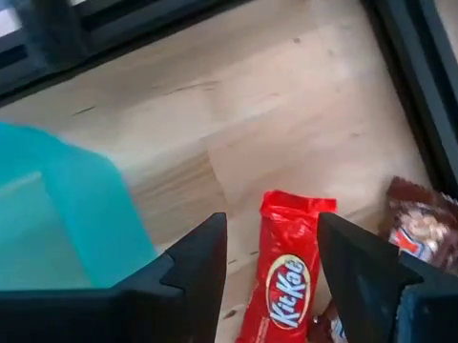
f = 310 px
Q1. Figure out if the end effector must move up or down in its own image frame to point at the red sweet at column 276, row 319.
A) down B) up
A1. A

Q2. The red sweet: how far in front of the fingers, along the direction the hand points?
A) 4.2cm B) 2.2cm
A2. B

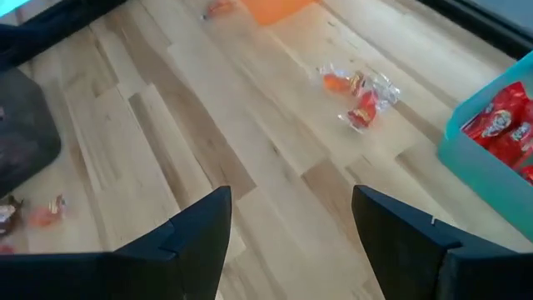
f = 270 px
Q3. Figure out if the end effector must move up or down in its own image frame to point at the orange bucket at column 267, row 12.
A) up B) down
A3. A

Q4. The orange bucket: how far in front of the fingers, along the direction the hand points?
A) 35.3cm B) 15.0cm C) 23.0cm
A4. A

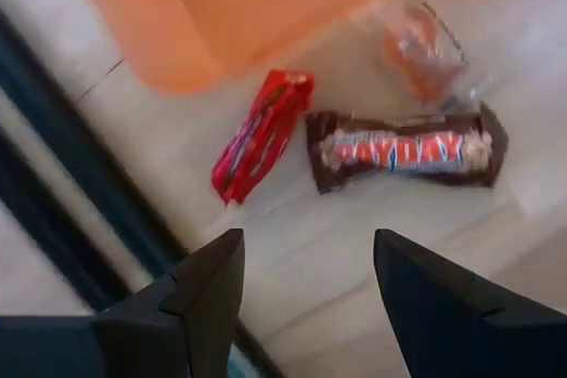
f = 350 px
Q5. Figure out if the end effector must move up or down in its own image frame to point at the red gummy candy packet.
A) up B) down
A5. A

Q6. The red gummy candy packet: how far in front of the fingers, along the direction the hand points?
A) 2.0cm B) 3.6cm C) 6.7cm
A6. C

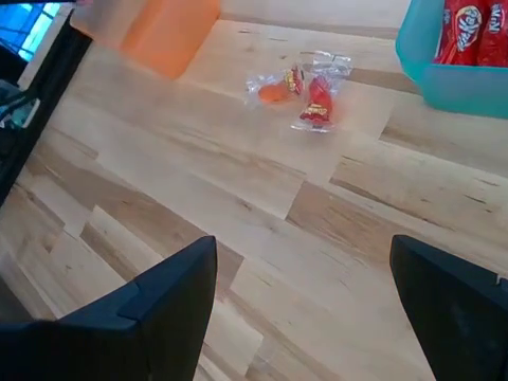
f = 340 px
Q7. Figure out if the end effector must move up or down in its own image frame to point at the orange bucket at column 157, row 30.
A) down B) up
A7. B

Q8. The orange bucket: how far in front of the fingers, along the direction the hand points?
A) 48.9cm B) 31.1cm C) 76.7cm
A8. B

